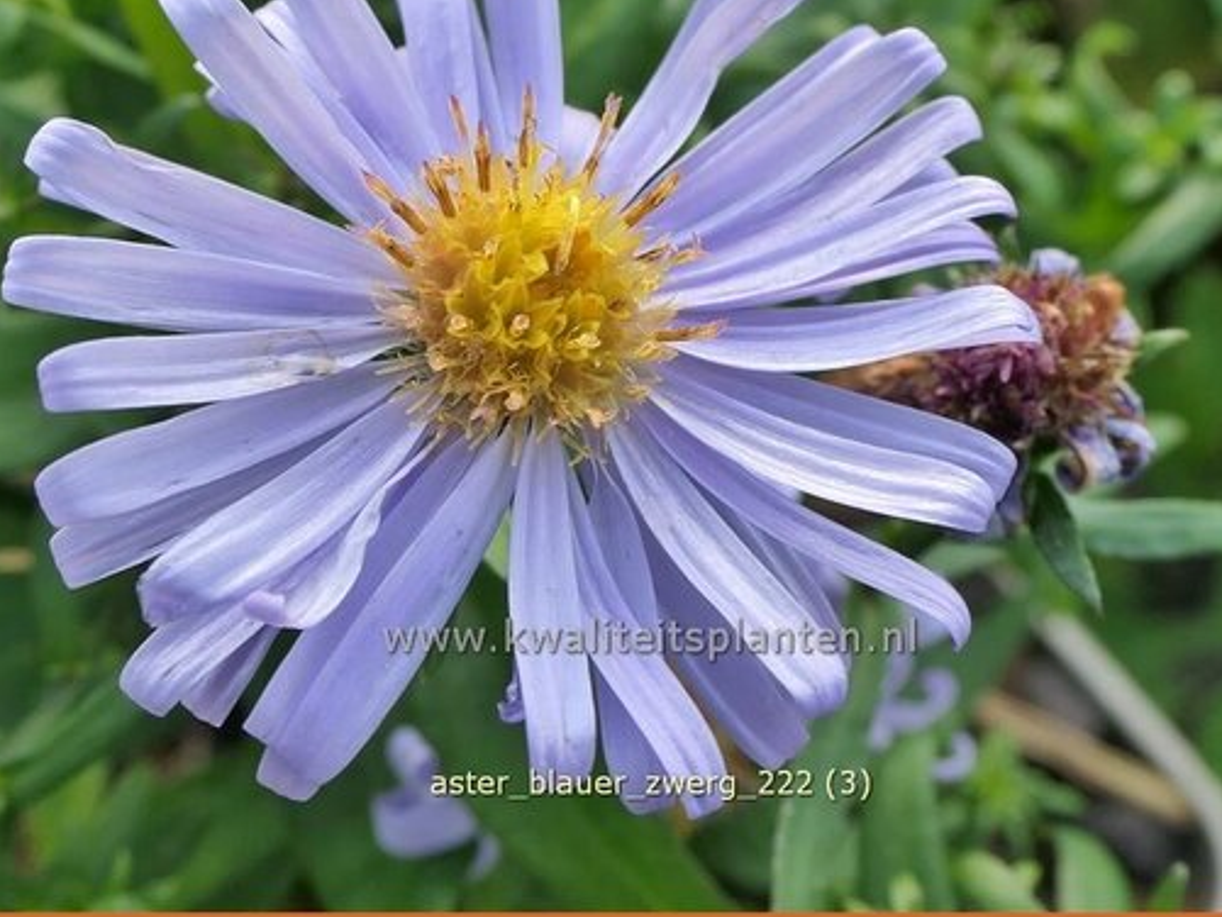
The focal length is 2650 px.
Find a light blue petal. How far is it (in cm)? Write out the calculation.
Location: (174, 286)
Edges: (3, 271), (374, 306)
Apparent size = √((374 - 3)² + (306 - 271)²) = 373 px
Real size ≈ 1.3 cm
Distance = focal length × real size / apparent size = 2650 × 1.3 / 373 = 9.2 cm
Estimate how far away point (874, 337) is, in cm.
9.2
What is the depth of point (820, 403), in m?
0.094
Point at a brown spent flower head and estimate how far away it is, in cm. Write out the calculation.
Location: (1040, 374)
Edges: (832, 376), (1128, 376)
Apparent size = 1128 - 832 = 296 px
Real size ≈ 1.1 cm
Distance = focal length × real size / apparent size = 2650 × 1.1 / 296 = 9.8 cm
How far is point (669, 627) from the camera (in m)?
0.092
